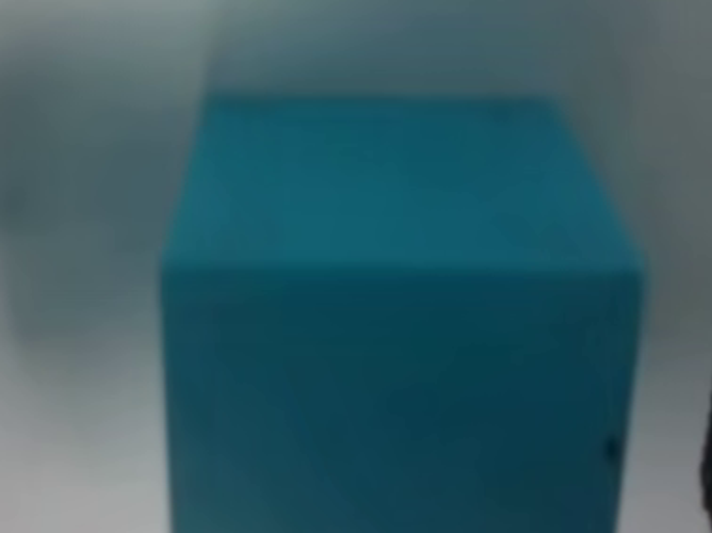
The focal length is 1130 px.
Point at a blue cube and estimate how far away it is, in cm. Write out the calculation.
Position in the image: (396, 307)
Edges: (162, 323), (639, 323)
Span in the image = 639 - 162 = 477 px
True span ≈ 4.0 cm
Depth = focal length × true span / span in the image = 1130 × 4.0 / 477 = 9.5 cm
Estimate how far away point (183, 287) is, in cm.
9.4
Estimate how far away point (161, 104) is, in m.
0.123
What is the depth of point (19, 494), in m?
0.140
